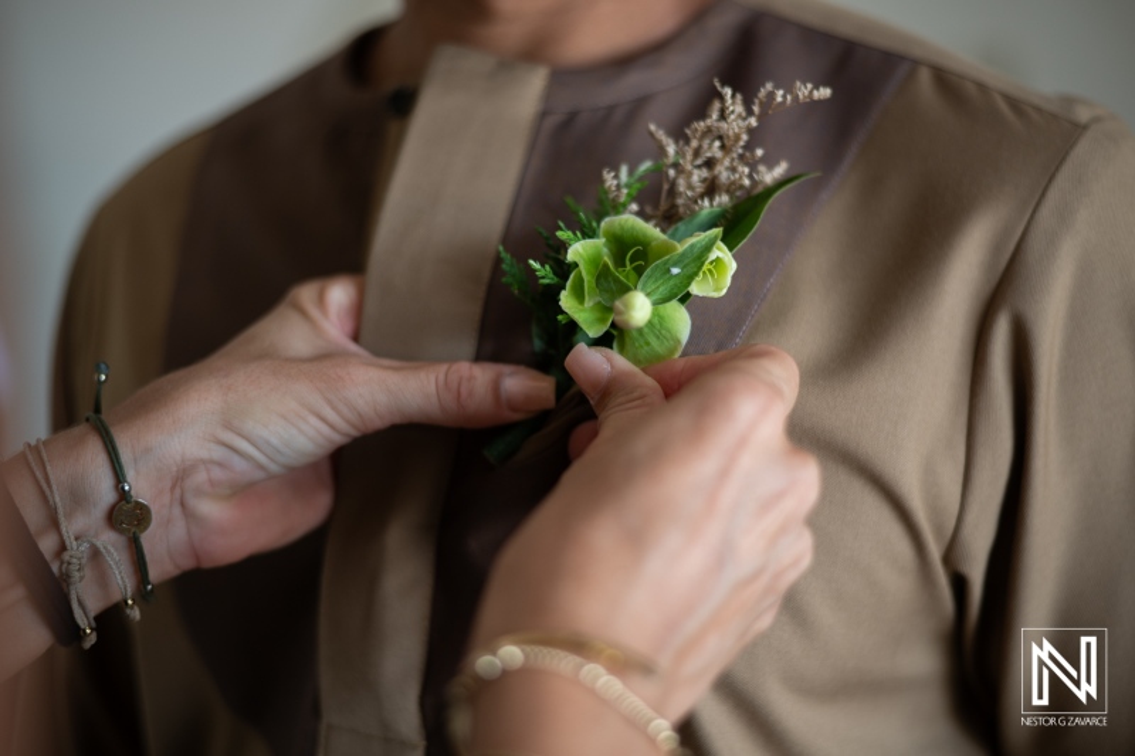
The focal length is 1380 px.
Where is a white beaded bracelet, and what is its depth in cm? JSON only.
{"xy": [562, 667], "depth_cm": 34.9}
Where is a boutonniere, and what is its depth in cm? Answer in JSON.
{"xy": [653, 246], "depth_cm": 41.0}
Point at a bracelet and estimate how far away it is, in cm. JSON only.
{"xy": [129, 507], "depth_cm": 47.8}
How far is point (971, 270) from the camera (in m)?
0.452
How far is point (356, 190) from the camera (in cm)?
55.5
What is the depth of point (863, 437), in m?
0.447
